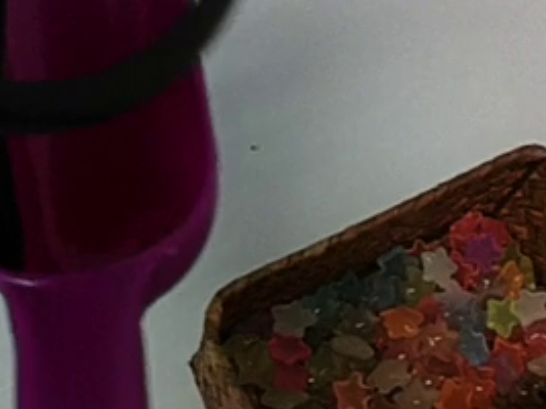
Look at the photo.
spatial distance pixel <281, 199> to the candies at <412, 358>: 0.109 metres
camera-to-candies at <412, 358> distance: 0.330 metres
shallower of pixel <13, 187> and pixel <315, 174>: pixel <13, 187>
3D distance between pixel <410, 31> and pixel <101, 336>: 0.383 metres
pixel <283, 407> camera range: 0.304 metres
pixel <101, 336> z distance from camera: 0.113 metres
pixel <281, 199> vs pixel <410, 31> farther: pixel <410, 31>
